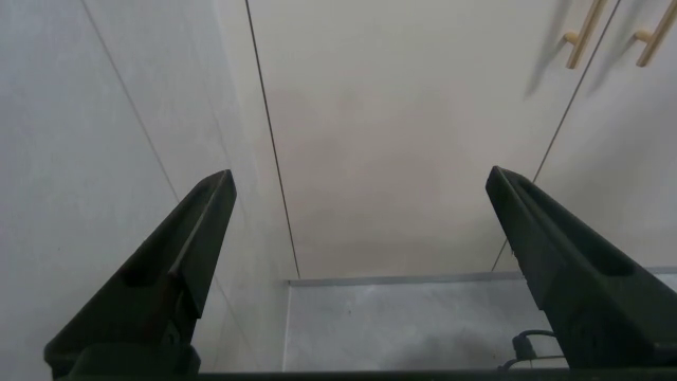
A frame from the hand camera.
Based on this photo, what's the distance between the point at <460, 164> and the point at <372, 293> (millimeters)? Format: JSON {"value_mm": 395}
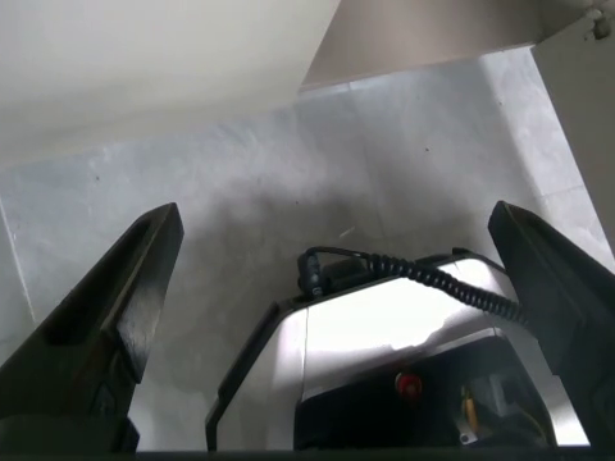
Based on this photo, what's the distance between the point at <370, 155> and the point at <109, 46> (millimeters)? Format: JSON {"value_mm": 465}
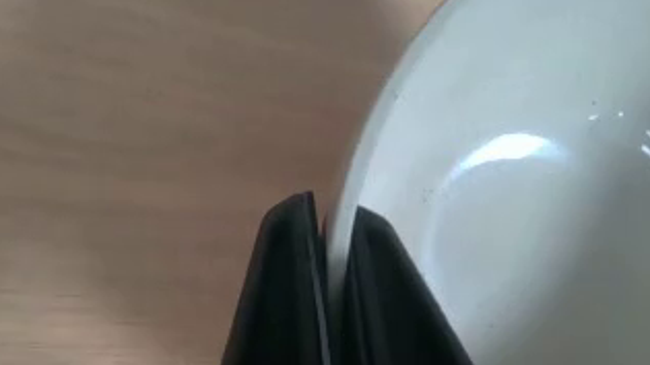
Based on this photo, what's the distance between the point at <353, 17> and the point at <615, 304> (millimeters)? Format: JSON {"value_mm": 113}
